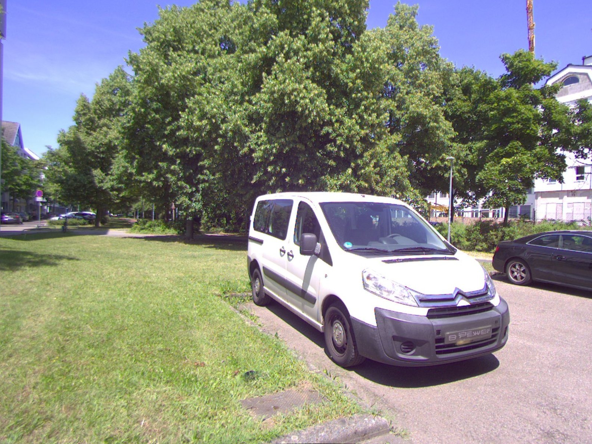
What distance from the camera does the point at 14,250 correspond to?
8.09 metres

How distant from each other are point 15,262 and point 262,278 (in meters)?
4.38

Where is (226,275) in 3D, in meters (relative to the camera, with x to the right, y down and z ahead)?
(-1.52, 1.15, 8.17)

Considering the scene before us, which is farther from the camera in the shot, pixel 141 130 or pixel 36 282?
pixel 141 130

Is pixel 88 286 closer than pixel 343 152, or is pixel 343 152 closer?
pixel 88 286

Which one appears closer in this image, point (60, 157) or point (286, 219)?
point (286, 219)

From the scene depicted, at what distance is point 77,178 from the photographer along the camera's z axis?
1264 inches

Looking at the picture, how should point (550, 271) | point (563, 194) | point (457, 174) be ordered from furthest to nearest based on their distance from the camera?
1. point (563, 194)
2. point (457, 174)
3. point (550, 271)

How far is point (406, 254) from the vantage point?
386 centimetres

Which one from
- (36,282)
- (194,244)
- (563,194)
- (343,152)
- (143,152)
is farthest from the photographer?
(563,194)

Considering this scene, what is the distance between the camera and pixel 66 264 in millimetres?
7150

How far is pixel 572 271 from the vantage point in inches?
292

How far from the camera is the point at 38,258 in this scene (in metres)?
7.45

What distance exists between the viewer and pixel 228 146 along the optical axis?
46.6 feet

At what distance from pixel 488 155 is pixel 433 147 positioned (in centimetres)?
278

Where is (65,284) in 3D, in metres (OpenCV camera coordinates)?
(-3.51, 0.92, 5.80)

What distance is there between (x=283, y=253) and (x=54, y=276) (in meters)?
3.92

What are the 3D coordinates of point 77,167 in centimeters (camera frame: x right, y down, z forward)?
(-1902, -457, 3324)

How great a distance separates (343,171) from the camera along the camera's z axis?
12.7 m

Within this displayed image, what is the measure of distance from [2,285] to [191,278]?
9.98 ft

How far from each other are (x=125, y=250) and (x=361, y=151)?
29.0ft

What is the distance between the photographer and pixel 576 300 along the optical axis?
6765 mm

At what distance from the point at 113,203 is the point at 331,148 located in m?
37.1
